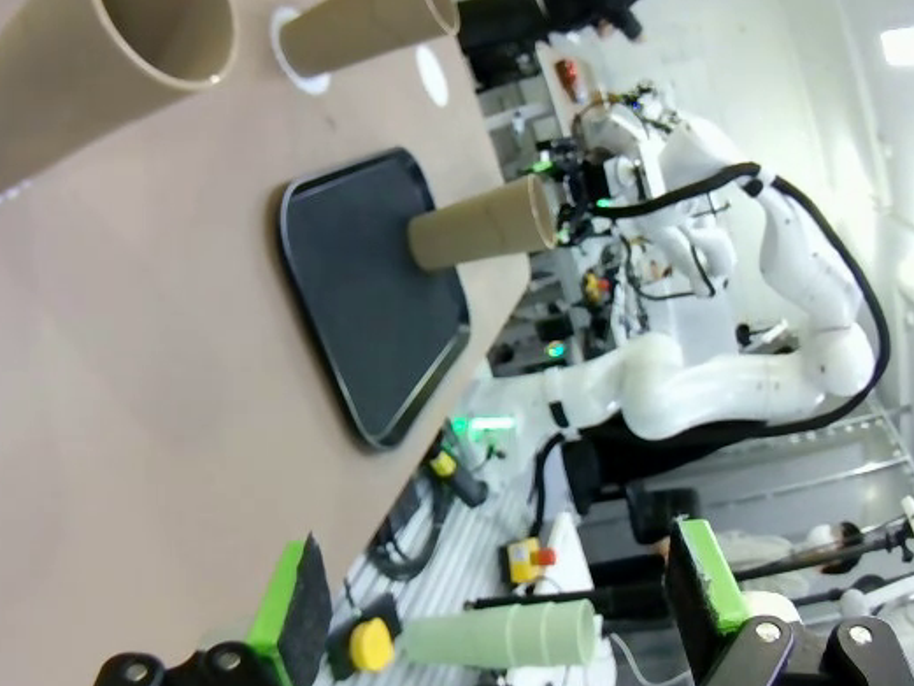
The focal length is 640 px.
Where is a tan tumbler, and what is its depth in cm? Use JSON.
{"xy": [97, 34], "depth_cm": 18.2}
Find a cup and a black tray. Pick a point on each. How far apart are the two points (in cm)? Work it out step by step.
Cup: pixel (507, 220), depth ≈ 68.4 cm
Black tray: pixel (390, 323), depth ≈ 66.8 cm
Offset in the image plane ≈ 16.8 cm
Depth offset = 68.4 − 66.8 = 1.6 cm
Distance = √(offset in the image plane² + depth offset²) = √(16.8² + 1.6²) = 16.9 cm
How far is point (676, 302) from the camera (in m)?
2.58
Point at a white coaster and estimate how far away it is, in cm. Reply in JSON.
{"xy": [313, 86], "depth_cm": 61.3}
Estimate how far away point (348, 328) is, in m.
0.59
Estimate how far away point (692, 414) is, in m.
0.98
